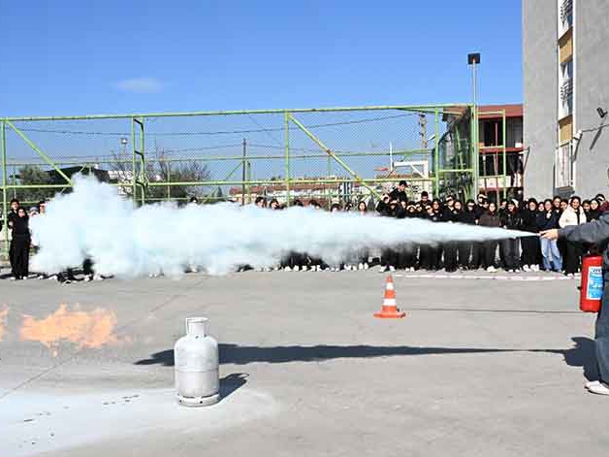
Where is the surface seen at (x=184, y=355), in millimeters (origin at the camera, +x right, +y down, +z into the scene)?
(-1008, 1068, 6120)

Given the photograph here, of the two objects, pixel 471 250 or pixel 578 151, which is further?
pixel 578 151

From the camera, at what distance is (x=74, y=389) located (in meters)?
6.87

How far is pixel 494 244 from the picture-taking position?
20.2 metres

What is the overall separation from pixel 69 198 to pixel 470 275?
40.2 feet

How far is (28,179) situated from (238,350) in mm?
14954

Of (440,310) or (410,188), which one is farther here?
(410,188)

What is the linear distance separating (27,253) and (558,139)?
20.8m

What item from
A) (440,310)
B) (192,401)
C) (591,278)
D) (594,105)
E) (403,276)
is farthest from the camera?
(594,105)

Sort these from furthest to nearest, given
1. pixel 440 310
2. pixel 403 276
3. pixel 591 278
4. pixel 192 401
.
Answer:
1. pixel 403 276
2. pixel 440 310
3. pixel 591 278
4. pixel 192 401

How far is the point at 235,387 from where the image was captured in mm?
6927

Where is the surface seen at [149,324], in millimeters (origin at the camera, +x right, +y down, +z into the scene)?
(-2253, 1398, 10596)

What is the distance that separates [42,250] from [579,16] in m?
23.3

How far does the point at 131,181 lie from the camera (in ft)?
67.7

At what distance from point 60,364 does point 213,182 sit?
12.6m

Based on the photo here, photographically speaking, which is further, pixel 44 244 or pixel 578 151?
pixel 578 151

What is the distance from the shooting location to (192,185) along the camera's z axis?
2050 cm

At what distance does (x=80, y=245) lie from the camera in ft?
26.9

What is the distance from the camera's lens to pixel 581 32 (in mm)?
26132

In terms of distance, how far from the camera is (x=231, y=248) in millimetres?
8884

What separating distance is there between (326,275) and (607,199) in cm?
958

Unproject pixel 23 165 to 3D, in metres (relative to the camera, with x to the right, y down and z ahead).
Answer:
(-8.07, -1.81, 20.96)

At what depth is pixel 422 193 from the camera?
791 inches
